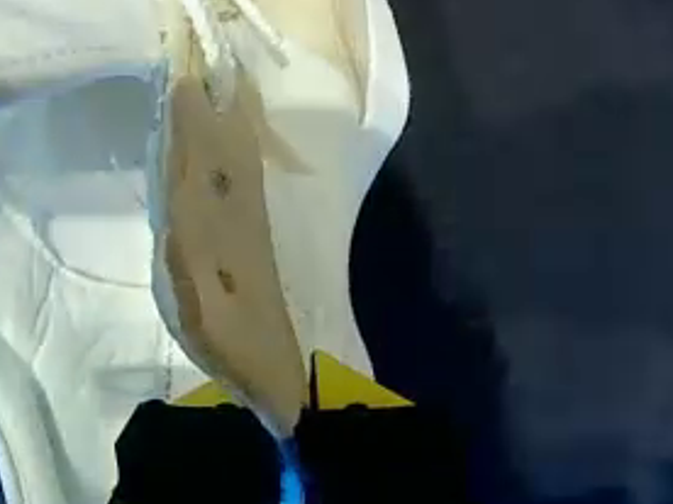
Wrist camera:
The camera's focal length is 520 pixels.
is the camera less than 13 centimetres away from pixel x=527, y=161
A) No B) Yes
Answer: A)
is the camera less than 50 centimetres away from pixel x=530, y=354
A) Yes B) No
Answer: A)
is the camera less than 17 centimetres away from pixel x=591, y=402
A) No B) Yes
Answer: A)
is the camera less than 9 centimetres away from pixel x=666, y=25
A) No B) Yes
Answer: A)
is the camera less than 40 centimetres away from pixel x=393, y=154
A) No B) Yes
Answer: B)
